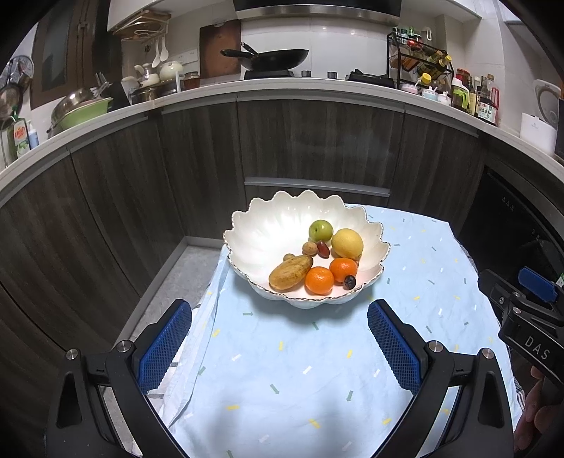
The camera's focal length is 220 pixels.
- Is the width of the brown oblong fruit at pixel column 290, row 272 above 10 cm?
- no
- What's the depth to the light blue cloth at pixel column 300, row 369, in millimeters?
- 245 mm
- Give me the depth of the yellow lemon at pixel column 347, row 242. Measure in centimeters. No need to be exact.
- 37 cm
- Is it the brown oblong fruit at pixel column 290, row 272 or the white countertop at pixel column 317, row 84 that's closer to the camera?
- the brown oblong fruit
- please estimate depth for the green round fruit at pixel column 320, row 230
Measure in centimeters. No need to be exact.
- 40 cm
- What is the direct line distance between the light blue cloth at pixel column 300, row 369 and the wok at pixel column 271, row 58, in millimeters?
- 1016 mm
